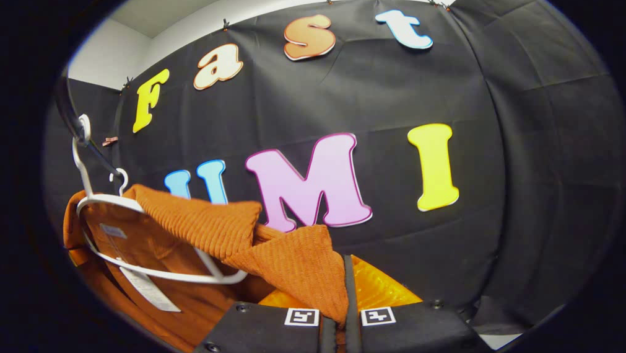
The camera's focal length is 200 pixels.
At what distance from the camera does the spot at pixel (488, 119) appear? The depth at the spot at pixel (488, 119) is 0.482 m.
What's the depth of the spot at pixel (221, 82) in this frame? The estimated depth of the spot at pixel (221, 82) from the camera is 0.609 m.
The spot at pixel (228, 178) is it farther from camera than the spot at pixel (439, 190)? Reply YES or NO. YES
